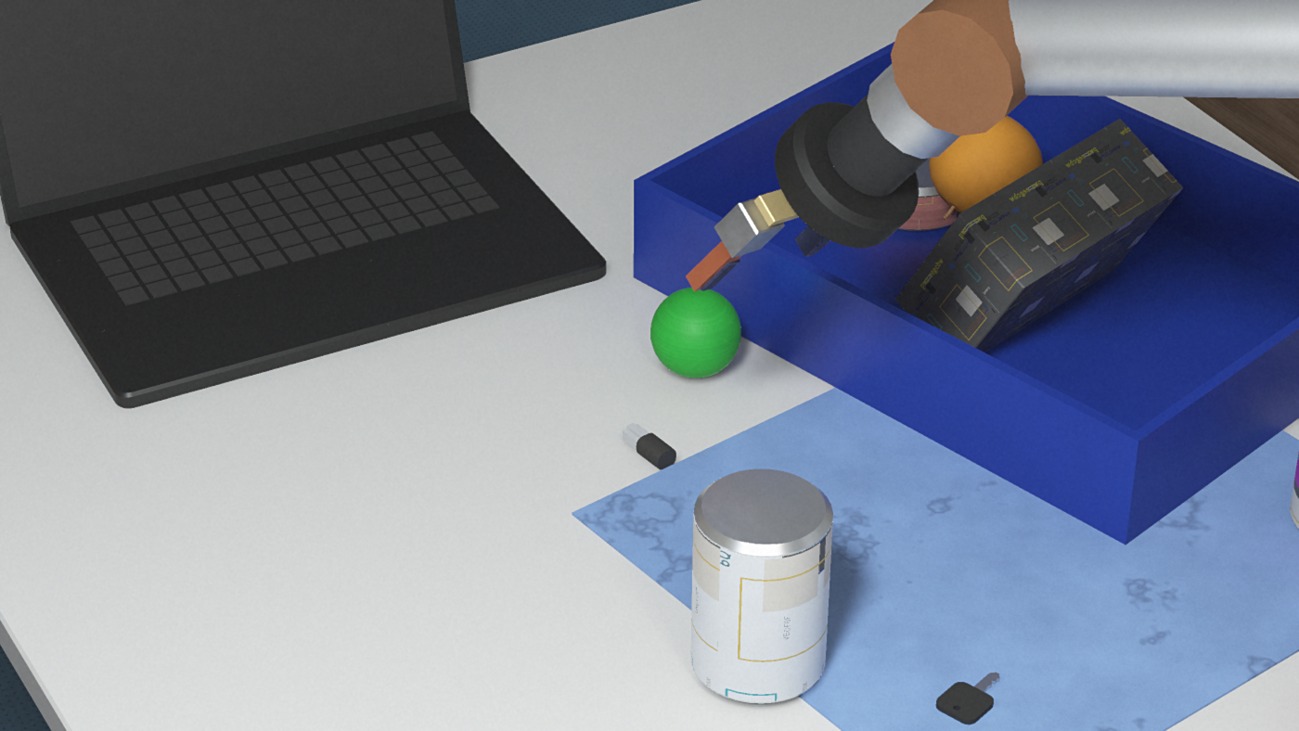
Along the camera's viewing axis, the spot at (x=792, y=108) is 6.6 feet out.
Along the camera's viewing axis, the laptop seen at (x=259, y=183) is 6.7 feet out.
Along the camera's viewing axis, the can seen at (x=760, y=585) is 5.2 feet out.
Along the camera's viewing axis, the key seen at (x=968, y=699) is 5.4 feet out.
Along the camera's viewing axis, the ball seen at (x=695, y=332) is 6.1 feet out.
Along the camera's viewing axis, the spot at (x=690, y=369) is 6.1 feet out.
